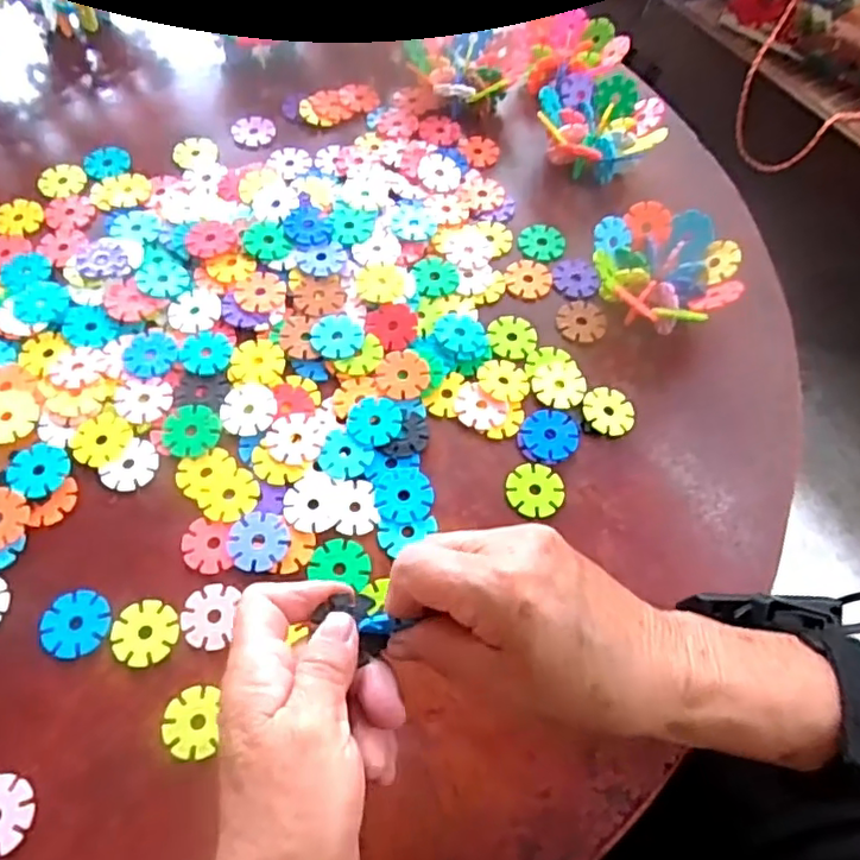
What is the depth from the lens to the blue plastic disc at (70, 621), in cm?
33.9
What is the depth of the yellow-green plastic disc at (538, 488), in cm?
38.5
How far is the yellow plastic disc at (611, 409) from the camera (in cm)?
42.0
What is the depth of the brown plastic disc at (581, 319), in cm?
44.6
